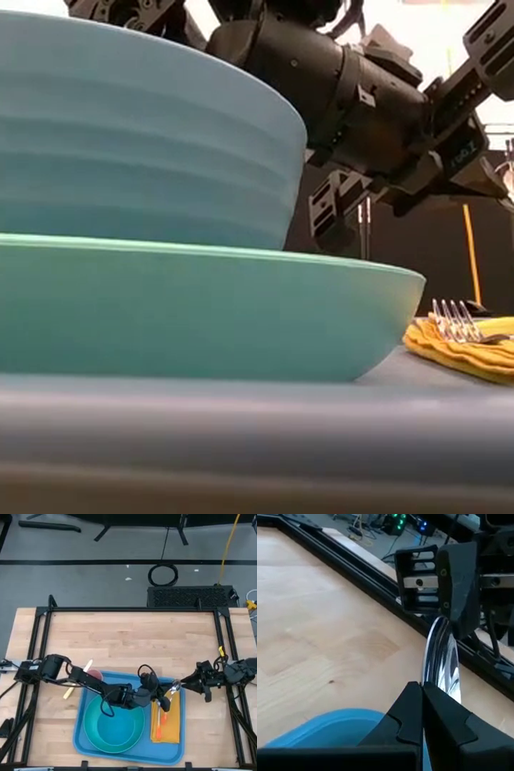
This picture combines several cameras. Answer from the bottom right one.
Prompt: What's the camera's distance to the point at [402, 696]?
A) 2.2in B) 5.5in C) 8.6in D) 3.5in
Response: D

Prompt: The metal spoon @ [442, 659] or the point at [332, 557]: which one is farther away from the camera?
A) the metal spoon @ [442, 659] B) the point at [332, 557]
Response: B

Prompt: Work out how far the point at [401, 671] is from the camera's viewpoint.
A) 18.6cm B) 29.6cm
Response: B

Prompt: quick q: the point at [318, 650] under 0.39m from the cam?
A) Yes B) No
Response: A

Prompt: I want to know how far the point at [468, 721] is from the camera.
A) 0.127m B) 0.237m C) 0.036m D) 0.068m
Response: D

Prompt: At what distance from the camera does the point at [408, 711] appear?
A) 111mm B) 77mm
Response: B

